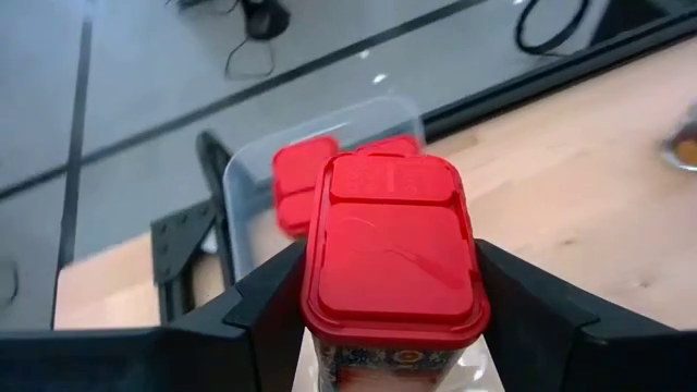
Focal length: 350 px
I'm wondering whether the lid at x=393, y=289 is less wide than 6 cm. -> Yes
